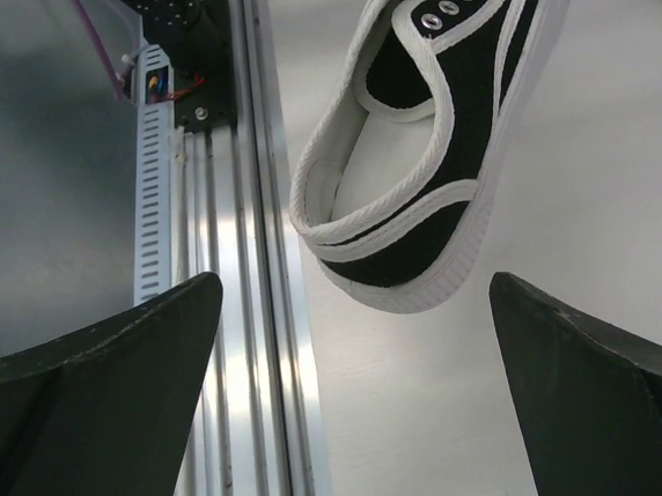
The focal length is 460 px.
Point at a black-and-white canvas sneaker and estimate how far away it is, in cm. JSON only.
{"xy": [432, 67], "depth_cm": 17.0}
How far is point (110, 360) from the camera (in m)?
0.083
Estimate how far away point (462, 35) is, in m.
0.181
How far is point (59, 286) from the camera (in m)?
0.455
